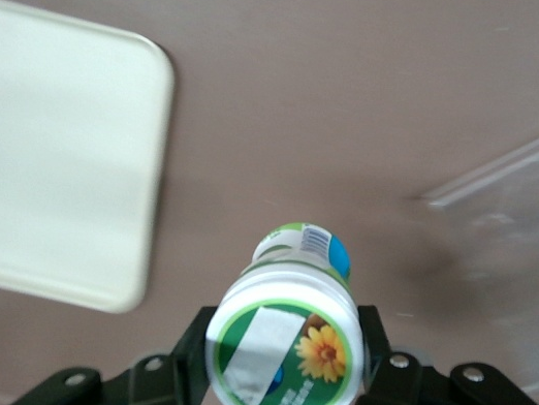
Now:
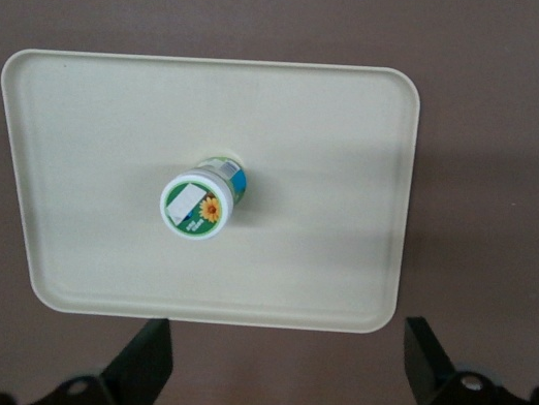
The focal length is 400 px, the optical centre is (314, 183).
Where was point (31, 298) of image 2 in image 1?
out of view
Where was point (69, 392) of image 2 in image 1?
on the gripper
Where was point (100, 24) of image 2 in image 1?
out of view
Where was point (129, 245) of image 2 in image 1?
out of view
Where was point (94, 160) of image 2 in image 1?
out of view
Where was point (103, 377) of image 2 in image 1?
on the gripper
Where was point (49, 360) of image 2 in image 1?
out of view
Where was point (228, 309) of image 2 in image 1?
out of view
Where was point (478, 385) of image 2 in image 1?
on the gripper
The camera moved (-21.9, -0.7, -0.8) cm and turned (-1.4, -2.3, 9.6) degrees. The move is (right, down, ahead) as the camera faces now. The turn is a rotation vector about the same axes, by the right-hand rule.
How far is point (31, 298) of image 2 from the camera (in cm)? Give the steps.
Match in image 1: out of view, so can't triangulate
Depth by eye ~ 43.1 cm
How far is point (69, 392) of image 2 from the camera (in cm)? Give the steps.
Match in image 1: it moves with the camera, so can't triangulate
Depth by eye ~ 9.3 cm
